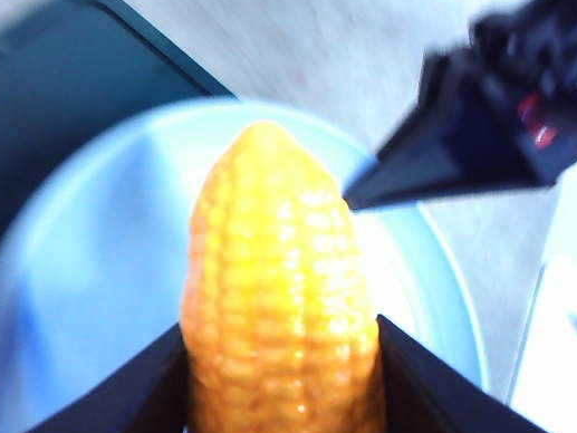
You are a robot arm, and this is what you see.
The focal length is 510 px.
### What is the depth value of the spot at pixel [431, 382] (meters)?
That's 0.089 m.

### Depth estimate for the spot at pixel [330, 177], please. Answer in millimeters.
About 113 mm from the camera.

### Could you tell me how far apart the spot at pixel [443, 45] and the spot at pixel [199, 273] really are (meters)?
Roughly 0.457 m in a straight line.

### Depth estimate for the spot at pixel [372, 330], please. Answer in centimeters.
Roughly 10.2 cm from the viewpoint.

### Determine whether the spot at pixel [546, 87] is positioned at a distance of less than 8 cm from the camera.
no

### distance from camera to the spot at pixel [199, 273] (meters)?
It's roughly 0.098 m from the lens.

